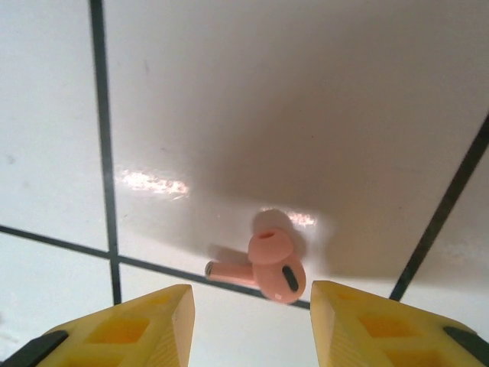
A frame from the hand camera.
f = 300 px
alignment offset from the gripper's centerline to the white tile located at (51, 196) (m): left: 0.070 / up: 0.022
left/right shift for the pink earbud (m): right: 0.007
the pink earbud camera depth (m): 0.088
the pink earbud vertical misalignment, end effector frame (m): up: 0.011
